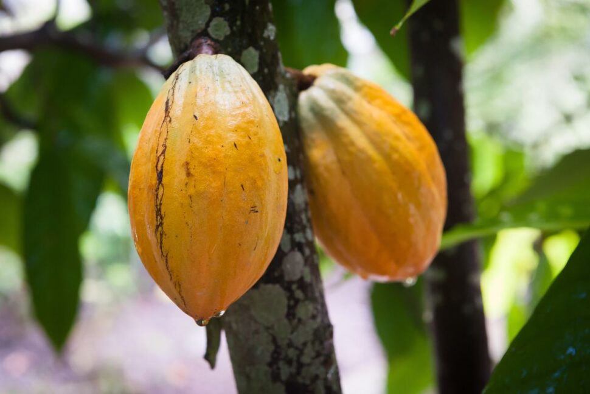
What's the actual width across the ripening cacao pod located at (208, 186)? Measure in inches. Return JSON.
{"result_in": 3.4}

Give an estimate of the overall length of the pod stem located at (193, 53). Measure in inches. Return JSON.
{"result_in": 1.4}

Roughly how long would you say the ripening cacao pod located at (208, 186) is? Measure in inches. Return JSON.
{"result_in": 5.9}

